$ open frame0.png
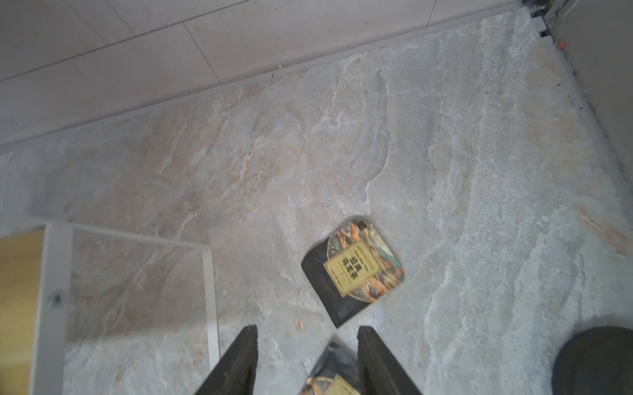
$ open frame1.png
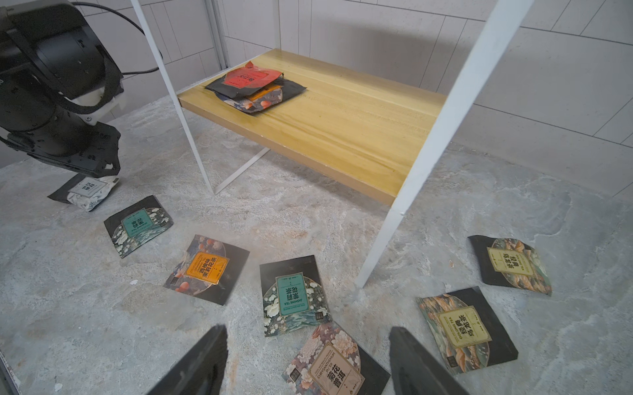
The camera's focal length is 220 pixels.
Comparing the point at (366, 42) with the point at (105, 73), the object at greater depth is the point at (366, 42).
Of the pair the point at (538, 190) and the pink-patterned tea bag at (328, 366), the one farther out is the point at (538, 190).
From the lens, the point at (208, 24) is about 70.2 centimetres away.
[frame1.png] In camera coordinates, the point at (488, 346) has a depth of 25.6 centimetres.
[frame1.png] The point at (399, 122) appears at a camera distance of 23.9 centimetres.
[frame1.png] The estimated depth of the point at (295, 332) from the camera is 26.7 centimetres.
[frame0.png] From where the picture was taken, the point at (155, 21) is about 24.8 centimetres away.
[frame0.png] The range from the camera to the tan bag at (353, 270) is 24.3 centimetres.
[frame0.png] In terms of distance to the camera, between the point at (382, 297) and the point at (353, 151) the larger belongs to the point at (353, 151).
